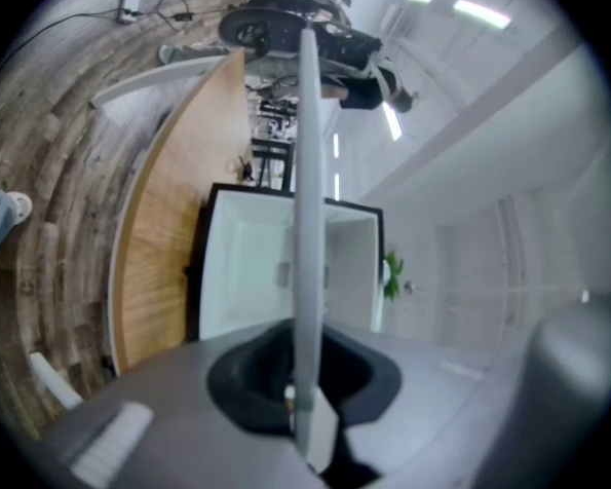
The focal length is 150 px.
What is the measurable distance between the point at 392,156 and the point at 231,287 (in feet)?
10.854

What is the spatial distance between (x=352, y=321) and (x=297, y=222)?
436 millimetres

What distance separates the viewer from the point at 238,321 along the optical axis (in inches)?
16.88

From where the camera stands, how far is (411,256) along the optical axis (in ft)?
8.738

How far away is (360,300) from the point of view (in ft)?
1.303

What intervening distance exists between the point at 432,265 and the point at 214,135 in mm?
3113

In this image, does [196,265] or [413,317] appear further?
[413,317]

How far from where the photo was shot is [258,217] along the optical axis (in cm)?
44.5

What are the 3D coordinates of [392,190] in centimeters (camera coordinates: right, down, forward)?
(97.5, -59.6, 155.7)

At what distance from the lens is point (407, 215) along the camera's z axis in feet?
6.779

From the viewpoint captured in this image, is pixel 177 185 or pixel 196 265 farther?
pixel 196 265

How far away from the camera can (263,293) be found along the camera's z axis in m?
0.485

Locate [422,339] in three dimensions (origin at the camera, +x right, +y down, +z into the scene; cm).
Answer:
(207.1, 166.8, 212.6)

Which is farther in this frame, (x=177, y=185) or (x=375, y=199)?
(x=375, y=199)

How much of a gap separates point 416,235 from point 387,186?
1603 millimetres

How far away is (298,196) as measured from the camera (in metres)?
0.070

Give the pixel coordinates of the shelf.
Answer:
(273,162)

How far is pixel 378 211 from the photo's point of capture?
1.300 feet
